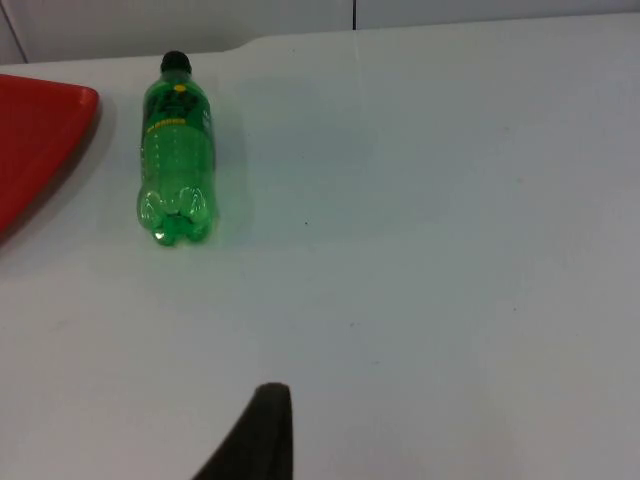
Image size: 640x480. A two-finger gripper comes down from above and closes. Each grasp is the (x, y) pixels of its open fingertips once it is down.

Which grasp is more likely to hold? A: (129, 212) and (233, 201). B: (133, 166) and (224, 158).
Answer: B

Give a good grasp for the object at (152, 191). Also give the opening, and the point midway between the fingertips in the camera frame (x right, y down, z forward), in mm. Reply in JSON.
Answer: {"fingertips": [[135, 136], [223, 127]], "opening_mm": 81, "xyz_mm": [-129, -116, 568]}

